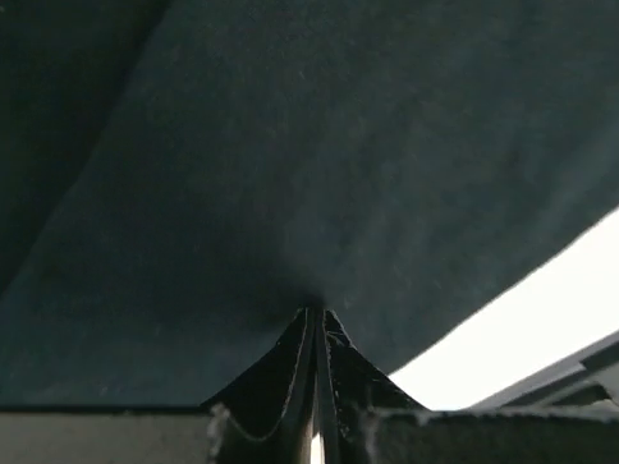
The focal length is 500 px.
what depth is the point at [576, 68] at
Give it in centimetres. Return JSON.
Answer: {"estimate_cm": 11.7}
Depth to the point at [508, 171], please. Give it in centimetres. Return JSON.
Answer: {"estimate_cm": 13.4}
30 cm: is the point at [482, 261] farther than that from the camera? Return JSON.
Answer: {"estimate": false}
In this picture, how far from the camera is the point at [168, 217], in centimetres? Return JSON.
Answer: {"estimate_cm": 11.7}
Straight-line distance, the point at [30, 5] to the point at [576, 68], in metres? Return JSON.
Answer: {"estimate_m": 0.112}
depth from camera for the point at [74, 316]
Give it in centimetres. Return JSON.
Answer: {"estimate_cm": 13.0}
